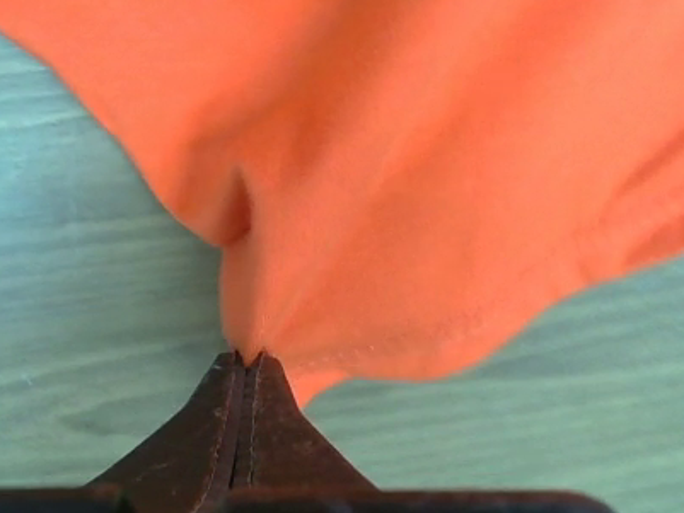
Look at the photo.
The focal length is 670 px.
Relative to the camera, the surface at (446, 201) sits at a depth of 162 millimeters.
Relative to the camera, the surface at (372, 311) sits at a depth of 169 millimeters.
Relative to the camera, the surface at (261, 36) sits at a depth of 139 millimeters.
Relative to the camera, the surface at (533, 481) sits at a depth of 221 millimeters.
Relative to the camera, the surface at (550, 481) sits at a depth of 222 millimeters.
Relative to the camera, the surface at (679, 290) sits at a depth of 197 millimeters.
